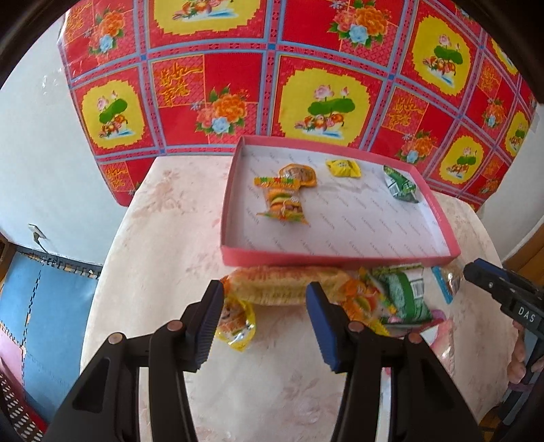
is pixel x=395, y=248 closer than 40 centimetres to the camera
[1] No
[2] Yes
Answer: 2
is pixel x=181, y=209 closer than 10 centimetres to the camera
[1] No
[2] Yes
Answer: 1
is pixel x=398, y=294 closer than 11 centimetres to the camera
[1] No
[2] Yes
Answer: 1
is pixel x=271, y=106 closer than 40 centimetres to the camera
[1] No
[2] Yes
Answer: 2
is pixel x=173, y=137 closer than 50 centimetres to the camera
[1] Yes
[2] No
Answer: 1
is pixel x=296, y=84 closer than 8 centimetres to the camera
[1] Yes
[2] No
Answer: 2
